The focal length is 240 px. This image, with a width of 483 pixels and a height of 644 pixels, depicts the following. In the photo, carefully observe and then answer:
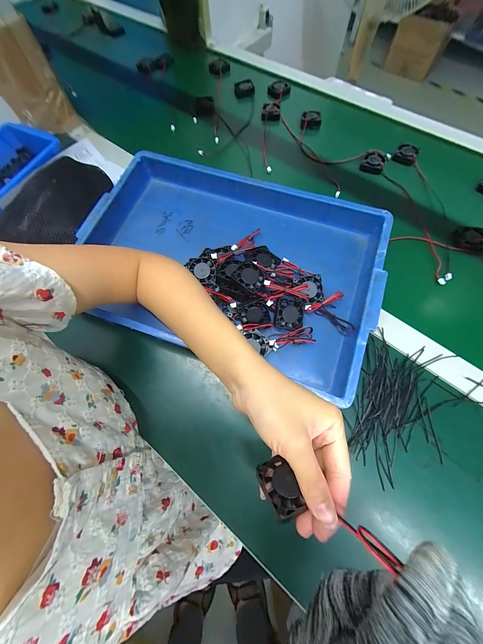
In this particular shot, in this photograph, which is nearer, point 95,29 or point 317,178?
point 317,178

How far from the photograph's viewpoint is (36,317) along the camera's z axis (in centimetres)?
20.9

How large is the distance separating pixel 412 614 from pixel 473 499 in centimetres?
24.9

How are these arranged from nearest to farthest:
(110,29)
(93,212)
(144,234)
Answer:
1. (93,212)
2. (144,234)
3. (110,29)

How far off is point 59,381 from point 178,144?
0.781 meters

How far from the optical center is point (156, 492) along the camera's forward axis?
277 millimetres

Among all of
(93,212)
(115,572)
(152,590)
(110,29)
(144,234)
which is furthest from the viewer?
(110,29)

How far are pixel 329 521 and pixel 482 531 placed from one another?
23.3 cm

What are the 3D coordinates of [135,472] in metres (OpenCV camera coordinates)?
(-0.112, 0.159, 0.252)

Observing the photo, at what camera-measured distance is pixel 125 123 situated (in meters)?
0.759

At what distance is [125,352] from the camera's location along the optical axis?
362 mm

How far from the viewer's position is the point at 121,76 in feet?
2.170

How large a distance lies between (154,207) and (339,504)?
486 millimetres

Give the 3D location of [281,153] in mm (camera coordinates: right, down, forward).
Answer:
(84, -351, 499)

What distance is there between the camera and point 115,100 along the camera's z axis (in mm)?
700

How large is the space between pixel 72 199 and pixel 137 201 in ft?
0.378

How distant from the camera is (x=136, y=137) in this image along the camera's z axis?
31.06 inches

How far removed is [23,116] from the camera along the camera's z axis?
49.0 cm

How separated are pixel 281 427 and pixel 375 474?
195 millimetres

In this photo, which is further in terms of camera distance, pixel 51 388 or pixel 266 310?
pixel 266 310

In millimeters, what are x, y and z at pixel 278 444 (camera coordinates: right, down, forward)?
(26, 86, 168)

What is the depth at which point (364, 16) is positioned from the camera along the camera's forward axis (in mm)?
864

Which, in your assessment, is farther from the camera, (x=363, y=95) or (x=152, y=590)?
(x=363, y=95)
